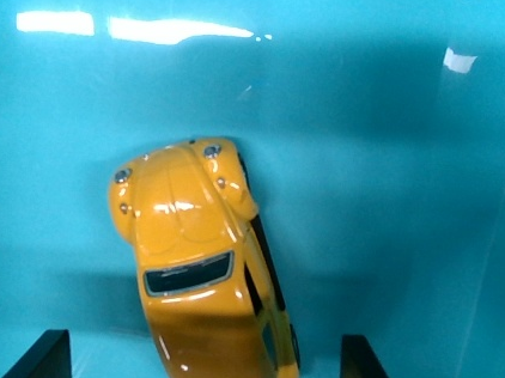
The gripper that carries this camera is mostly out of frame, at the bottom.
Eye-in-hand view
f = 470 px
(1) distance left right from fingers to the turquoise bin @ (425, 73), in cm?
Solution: 7.6 centimetres to the right
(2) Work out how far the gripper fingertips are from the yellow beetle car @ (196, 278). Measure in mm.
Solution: roughly 36 millimetres
